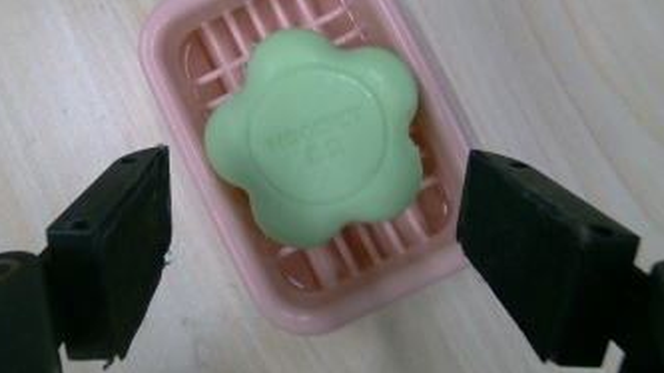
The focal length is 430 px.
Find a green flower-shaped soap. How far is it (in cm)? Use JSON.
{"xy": [312, 136], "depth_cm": 12.1}
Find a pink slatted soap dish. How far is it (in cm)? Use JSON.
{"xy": [180, 30], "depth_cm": 14.9}
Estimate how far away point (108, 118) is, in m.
0.175
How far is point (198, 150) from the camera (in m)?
0.138
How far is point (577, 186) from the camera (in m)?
0.163
